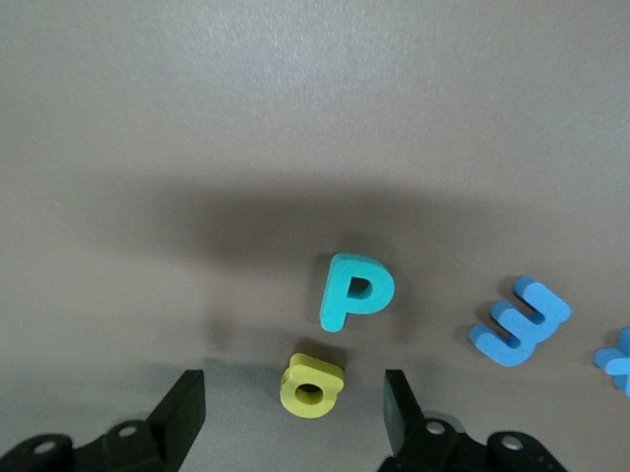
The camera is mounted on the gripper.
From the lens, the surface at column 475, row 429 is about 18 centimeters away.
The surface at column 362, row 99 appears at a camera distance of 13 centimeters.
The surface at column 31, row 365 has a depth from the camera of 16 centimeters.
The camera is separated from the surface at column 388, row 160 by 14 centimeters.
